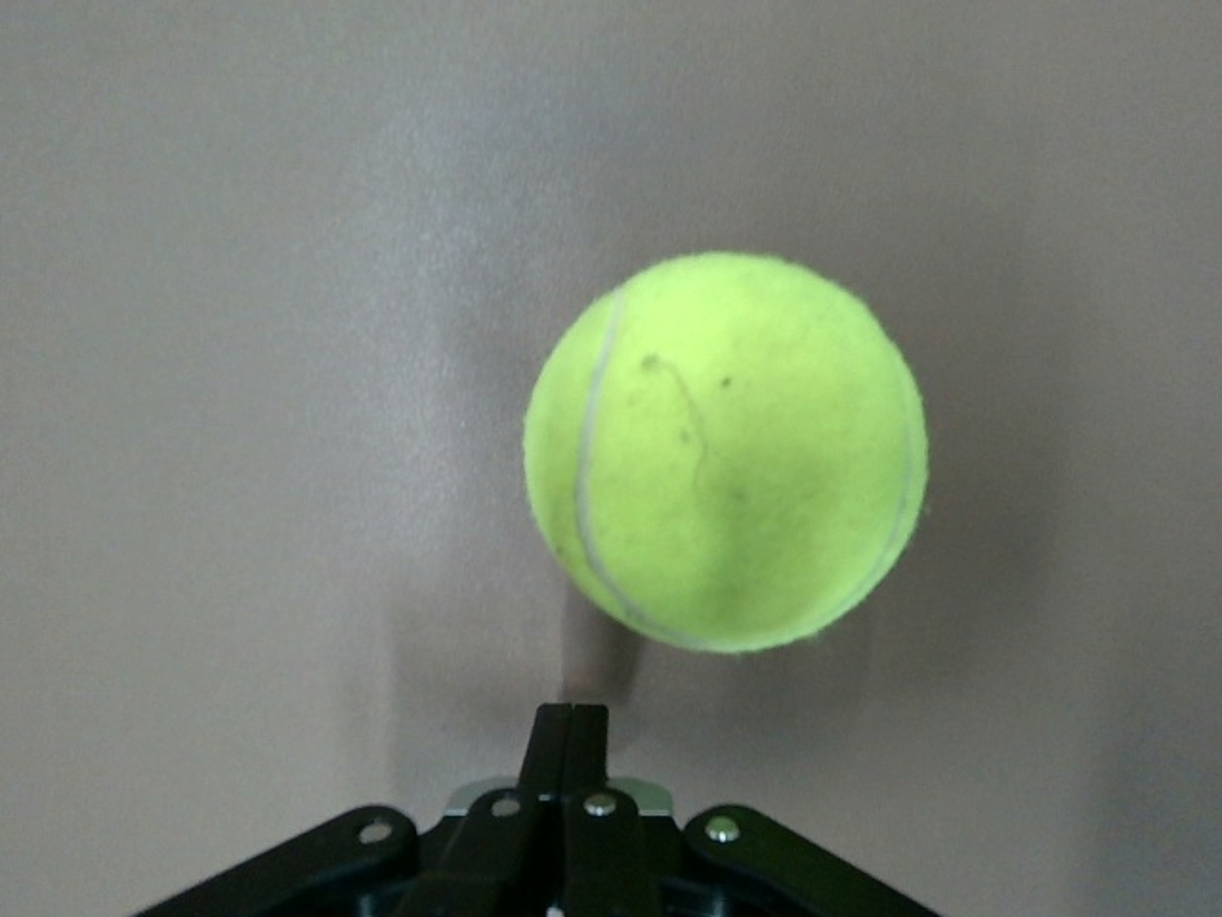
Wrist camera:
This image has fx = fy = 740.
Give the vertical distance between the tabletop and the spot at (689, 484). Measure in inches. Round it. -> 2
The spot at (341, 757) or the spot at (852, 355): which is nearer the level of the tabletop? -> spot at (341, 757)
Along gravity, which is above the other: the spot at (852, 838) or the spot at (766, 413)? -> spot at (766, 413)
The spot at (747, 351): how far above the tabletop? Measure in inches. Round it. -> 2
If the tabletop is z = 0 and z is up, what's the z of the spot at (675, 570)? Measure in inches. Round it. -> 2
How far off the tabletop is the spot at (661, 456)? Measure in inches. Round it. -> 2
